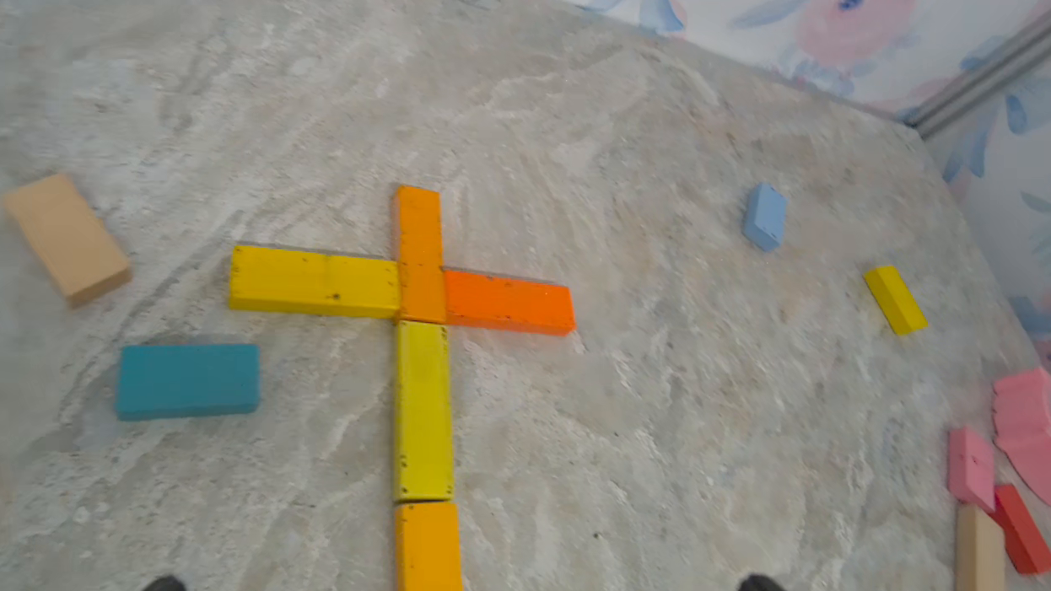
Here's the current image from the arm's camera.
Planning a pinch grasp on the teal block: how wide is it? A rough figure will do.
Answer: Something like 3 cm.
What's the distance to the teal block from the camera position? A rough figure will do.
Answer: It's 26 cm away.
